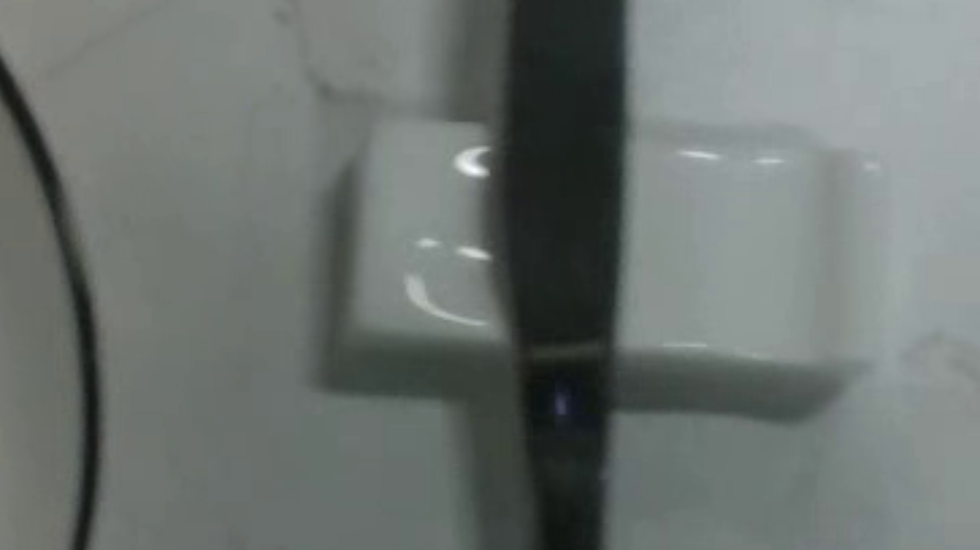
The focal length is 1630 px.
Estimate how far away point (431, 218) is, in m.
0.21
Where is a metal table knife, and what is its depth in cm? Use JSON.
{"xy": [564, 139], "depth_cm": 21.1}
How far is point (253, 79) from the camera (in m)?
0.23
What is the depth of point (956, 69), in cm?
23.3
